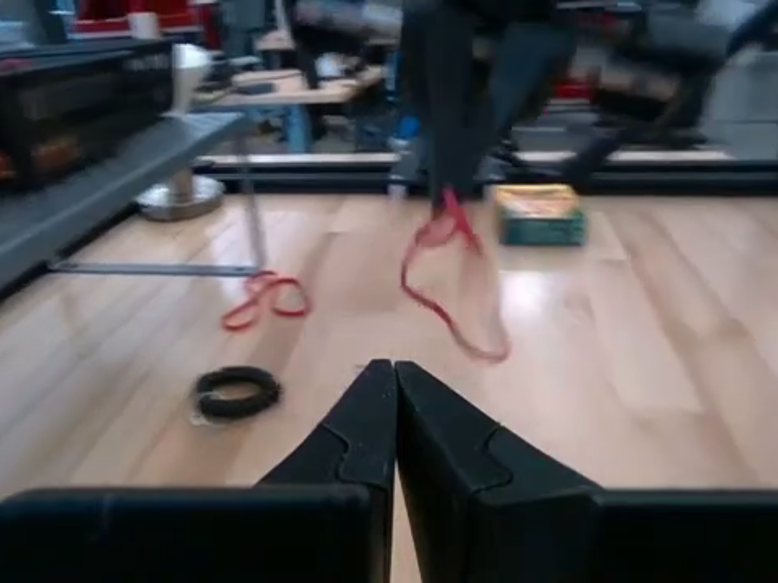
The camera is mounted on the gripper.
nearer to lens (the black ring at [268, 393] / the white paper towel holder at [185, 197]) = black ring
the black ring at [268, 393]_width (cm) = 5.1
